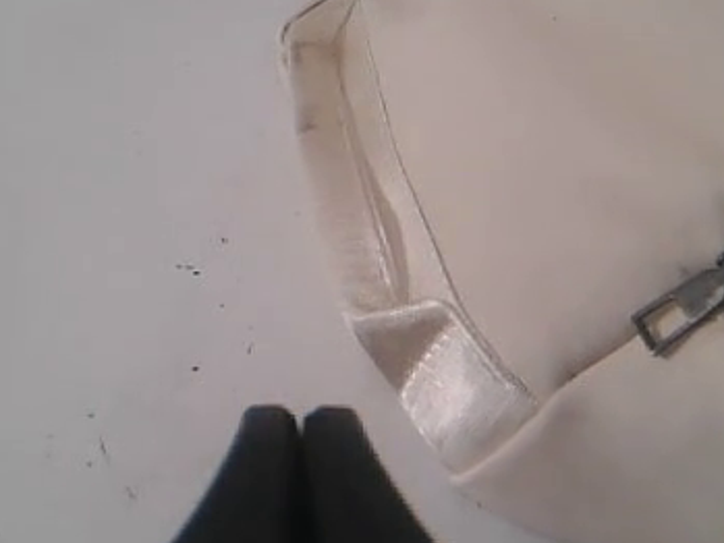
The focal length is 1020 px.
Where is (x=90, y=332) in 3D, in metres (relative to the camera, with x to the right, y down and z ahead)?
(-0.081, 0.018, 0.302)

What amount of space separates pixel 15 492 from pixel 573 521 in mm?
139

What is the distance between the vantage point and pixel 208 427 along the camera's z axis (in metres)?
0.28

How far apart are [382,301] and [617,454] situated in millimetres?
70

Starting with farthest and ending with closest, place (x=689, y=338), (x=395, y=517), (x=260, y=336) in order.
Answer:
(x=260, y=336) > (x=689, y=338) > (x=395, y=517)

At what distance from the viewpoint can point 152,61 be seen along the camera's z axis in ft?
1.32

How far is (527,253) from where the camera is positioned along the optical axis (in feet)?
0.81

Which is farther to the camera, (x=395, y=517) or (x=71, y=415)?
(x=71, y=415)

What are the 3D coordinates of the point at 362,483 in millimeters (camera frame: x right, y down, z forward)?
(0, 20, 98)

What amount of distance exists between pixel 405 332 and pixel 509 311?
27 millimetres

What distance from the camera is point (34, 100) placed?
387 millimetres

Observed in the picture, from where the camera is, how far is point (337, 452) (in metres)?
0.10

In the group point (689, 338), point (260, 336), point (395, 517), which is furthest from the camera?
point (260, 336)

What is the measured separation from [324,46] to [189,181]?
0.07 metres

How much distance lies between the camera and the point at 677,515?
219 millimetres

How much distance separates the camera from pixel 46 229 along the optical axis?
0.34m

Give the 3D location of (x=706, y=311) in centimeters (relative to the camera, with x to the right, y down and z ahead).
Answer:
(6.7, 0.8, 20.8)

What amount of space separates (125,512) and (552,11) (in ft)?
0.54

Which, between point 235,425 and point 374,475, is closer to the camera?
point 374,475

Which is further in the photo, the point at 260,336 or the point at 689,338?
the point at 260,336

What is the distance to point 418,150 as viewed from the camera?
0.29m

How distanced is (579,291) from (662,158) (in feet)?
0.11

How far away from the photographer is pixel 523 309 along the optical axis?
0.24 m
